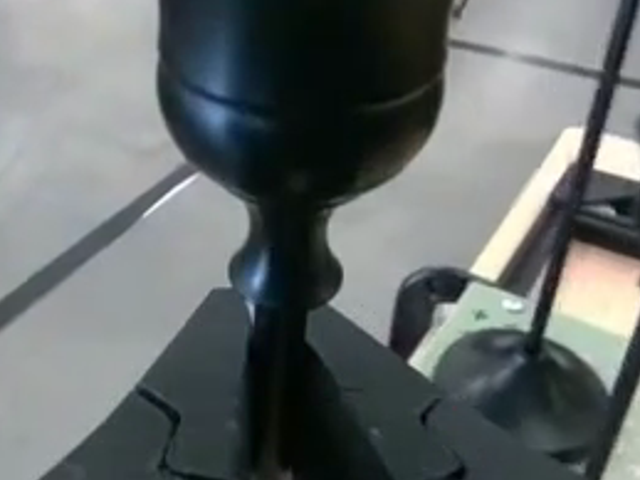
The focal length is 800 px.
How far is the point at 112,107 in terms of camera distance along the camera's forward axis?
250.4 cm

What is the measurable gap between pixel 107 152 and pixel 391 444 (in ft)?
7.640

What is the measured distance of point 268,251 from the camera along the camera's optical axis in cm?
8.9

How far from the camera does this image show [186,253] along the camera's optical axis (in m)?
1.950

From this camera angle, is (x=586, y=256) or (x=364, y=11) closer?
(x=364, y=11)

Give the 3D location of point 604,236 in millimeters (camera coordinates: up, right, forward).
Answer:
(4, 214, 657)

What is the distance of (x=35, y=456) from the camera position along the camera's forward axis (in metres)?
1.454

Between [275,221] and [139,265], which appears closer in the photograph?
[275,221]

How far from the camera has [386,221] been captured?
209.4cm

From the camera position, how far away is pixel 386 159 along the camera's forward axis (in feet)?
0.267

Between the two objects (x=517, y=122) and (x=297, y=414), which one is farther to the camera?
(x=517, y=122)

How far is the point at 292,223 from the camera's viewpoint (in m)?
0.086

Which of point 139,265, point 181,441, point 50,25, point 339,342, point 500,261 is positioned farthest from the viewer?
point 50,25

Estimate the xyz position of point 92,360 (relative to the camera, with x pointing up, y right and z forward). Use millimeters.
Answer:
(-253, -481, 1654)

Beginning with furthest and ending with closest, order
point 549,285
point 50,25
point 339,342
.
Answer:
point 50,25, point 549,285, point 339,342

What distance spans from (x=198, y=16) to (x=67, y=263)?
191.8 cm

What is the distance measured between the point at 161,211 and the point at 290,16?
6.723 feet

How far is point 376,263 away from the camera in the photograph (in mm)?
1954

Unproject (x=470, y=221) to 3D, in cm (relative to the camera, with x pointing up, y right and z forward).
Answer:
(5.0, 37.0, 211.0)

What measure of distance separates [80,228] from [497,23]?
186.4 centimetres

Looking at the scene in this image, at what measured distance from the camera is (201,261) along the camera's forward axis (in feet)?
6.319

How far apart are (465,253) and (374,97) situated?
77.05 inches

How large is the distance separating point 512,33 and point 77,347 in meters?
2.086
